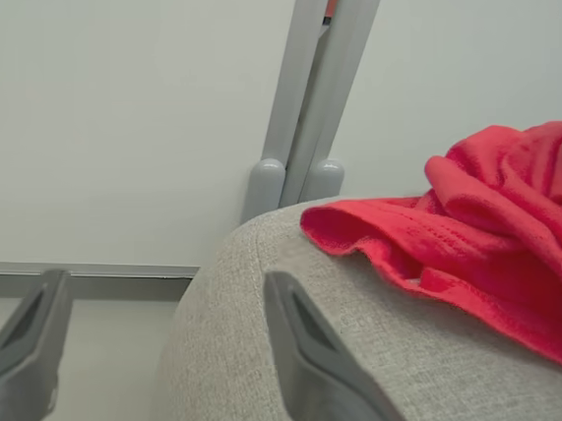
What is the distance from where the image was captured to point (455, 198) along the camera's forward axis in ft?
0.741

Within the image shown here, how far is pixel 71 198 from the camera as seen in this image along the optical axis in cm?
52.1

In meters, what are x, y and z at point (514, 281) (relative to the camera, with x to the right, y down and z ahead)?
(0.084, 0.027, 0.204)

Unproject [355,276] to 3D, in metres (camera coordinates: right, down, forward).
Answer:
(0.032, 0.030, 0.231)

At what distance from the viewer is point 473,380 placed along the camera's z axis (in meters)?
0.184

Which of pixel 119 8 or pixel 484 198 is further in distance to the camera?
pixel 119 8

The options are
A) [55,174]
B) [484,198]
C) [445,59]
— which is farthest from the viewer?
[445,59]

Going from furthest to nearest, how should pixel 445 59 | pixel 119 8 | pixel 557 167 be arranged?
pixel 445 59
pixel 119 8
pixel 557 167

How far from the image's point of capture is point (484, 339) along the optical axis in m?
0.198

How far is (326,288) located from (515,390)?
78mm

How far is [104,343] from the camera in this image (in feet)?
1.867

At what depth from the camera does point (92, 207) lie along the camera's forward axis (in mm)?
534

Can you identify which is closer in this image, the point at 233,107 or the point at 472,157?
the point at 472,157

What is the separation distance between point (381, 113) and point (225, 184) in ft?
0.602

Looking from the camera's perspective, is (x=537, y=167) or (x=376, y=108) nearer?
(x=537, y=167)

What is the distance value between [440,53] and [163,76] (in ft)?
0.933

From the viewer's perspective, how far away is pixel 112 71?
0.464 meters

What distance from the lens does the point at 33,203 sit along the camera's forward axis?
51.0 cm

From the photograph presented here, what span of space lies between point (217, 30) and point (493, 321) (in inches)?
14.97

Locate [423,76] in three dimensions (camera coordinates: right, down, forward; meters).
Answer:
(0.143, -0.139, 0.567)

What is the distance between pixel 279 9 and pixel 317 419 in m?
0.462

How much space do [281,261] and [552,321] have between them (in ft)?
0.358

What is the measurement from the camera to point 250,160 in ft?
1.846
